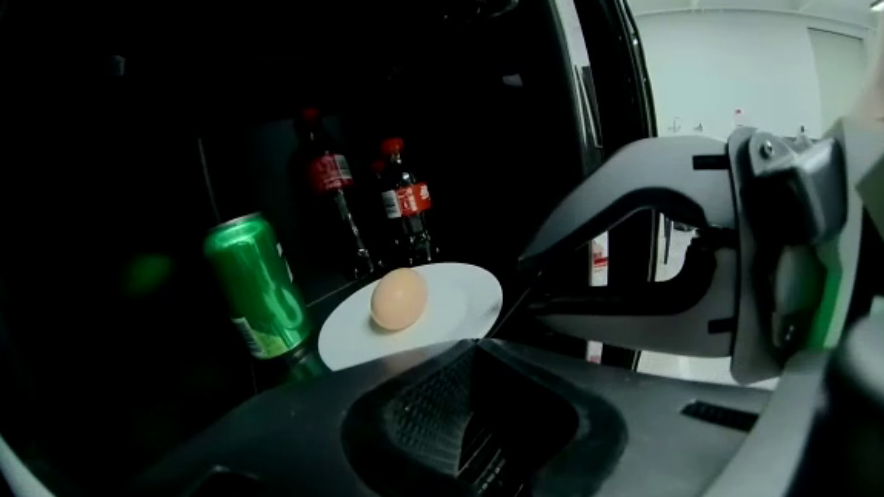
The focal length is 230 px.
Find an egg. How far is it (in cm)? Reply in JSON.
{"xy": [400, 297], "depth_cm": 17.1}
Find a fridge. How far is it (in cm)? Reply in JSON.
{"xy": [440, 40], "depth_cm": 24.3}
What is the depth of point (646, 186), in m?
0.083
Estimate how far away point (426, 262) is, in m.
0.302
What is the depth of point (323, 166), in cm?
26.1
